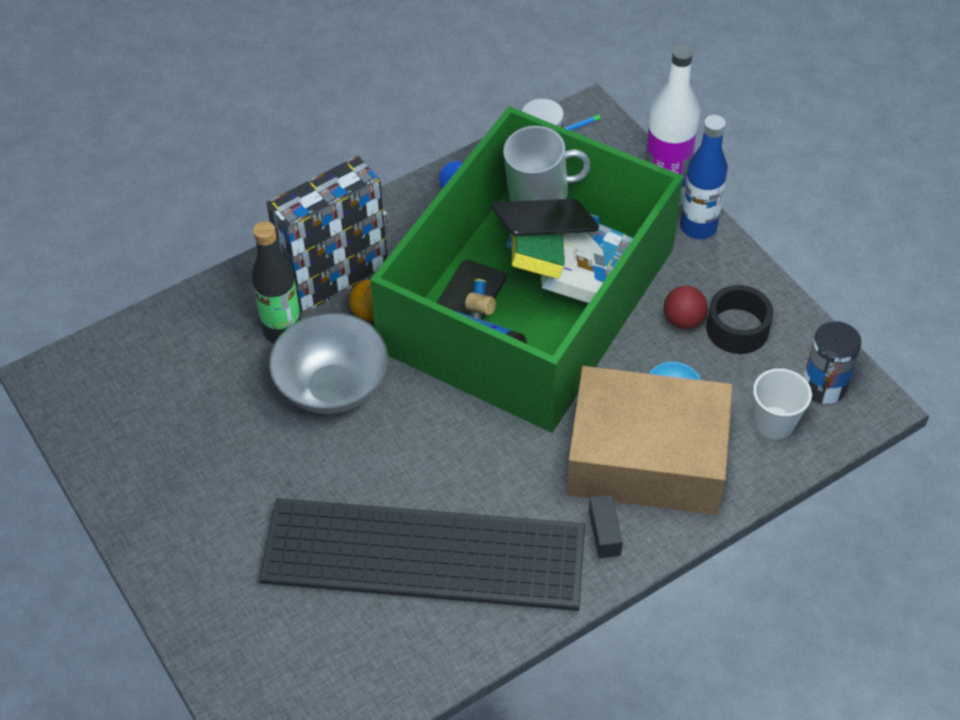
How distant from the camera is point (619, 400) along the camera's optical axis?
2.148 metres

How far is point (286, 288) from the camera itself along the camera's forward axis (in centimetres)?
223.2

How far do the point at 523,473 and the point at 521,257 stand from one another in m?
0.308

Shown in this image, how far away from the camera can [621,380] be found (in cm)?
216.8

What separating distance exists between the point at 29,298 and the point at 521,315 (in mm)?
1639

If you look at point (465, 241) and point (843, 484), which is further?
point (843, 484)

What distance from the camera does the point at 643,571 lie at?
2.095m

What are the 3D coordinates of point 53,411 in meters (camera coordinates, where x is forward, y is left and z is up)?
(2.260, 0.627, -0.076)

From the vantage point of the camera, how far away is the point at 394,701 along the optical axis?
78.22 inches

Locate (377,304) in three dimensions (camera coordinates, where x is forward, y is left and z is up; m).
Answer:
(2.221, 0.148, 0.080)

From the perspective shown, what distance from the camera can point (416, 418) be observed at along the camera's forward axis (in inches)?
88.45

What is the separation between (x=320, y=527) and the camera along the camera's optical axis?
2121mm

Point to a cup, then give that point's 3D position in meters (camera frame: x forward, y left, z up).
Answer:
(779, 402), at (2.238, -0.436, -0.062)

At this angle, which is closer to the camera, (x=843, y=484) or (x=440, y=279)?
(x=440, y=279)

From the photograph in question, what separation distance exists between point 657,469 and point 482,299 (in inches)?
15.56

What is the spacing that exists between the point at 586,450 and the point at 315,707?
1.630 ft

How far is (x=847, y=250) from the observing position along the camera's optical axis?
3.622m

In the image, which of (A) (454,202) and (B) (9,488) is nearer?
(A) (454,202)

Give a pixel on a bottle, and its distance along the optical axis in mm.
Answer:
[674, 119], 2328 mm
